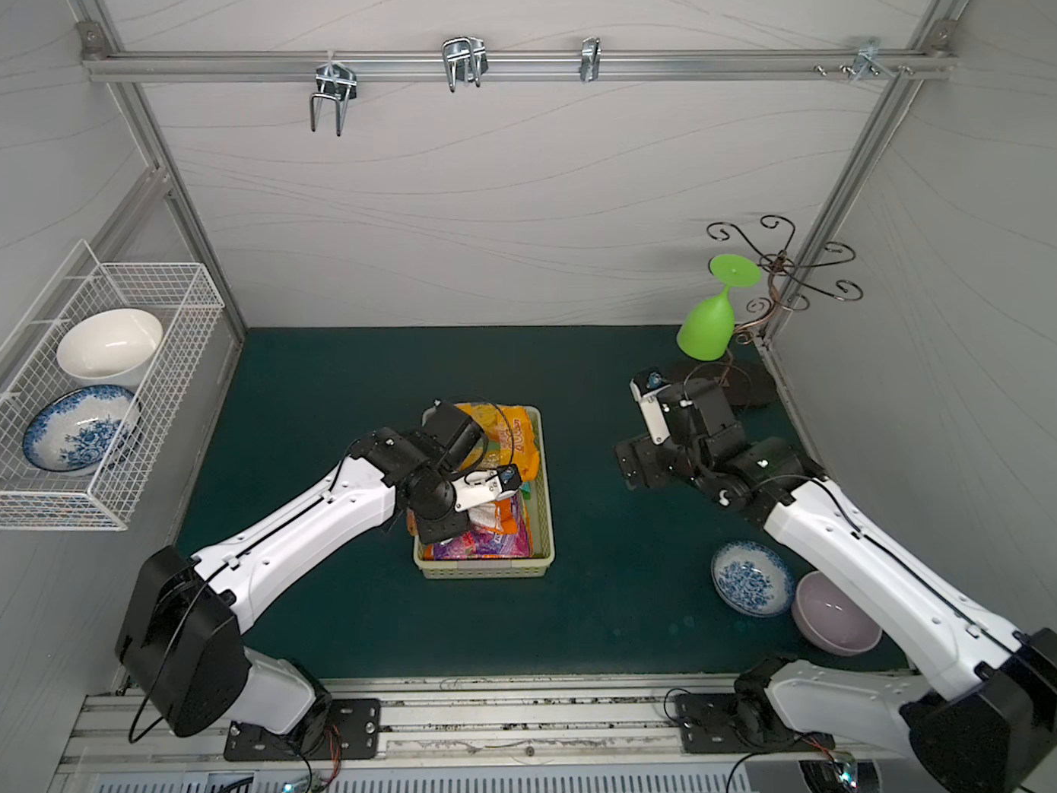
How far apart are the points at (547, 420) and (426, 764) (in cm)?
54.2
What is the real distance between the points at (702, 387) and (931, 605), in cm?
25.8
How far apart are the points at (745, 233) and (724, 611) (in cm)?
61.3
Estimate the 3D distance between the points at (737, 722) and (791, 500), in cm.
41.4
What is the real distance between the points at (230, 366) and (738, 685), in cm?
110.4
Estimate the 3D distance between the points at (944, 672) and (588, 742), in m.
0.463
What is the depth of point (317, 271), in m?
1.151
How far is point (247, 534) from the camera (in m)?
0.471
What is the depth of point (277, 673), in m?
0.567
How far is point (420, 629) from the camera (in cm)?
86.5
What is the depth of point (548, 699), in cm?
78.3
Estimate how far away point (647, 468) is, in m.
0.712
